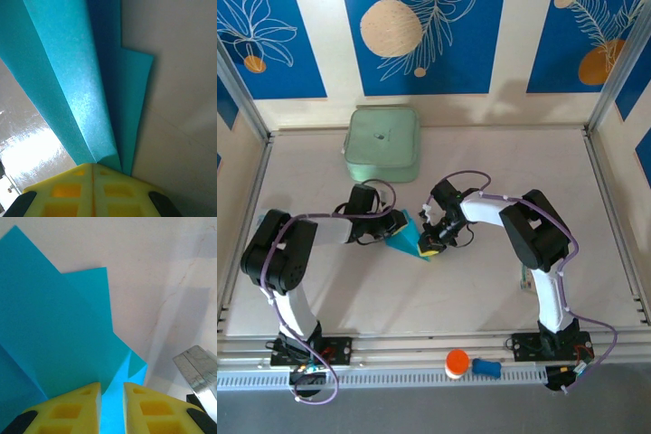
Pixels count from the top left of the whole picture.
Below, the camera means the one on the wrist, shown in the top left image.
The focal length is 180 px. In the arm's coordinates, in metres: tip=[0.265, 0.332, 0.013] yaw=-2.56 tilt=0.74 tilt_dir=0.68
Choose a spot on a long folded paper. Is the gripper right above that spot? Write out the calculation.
Long folded paper: pixel (82, 90)
Going straight down, the gripper lands at: (96, 169)
Offset right in the image ≈ -0.003 m
Offset up in the image ≈ 0.047 m
Image right, in the arm's axes = (cos(yaw), sin(yaw)) = (cos(-2.56), sin(-2.56)) = (-0.836, -0.549)
Image up, in the arm's axes = (-sin(yaw), cos(yaw)) = (0.549, -0.836)
Move = offset right * image right + offset up * image up = -0.003 * (-0.836, -0.549) + 0.047 * (0.549, -0.836) = (0.028, -0.038) m
Target = tip + move = (0.265, 0.332) + (0.028, -0.038) = (0.293, 0.294) m
Length of the move = sqrt(0.028^2 + (-0.038)^2) = 0.047 m
Lined up (within 0.02 m)? 0.047 >= 0.02, so no
